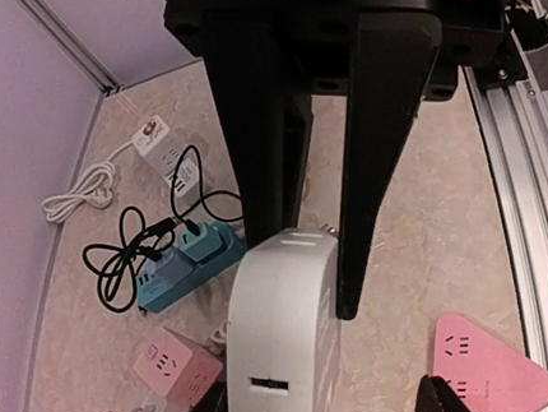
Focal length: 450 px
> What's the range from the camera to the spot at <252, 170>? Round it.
4 inches
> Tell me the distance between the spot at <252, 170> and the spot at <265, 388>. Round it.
2 inches
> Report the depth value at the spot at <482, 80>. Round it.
21 inches
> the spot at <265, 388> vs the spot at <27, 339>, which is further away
the spot at <27, 339>
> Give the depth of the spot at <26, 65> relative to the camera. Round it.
30 inches
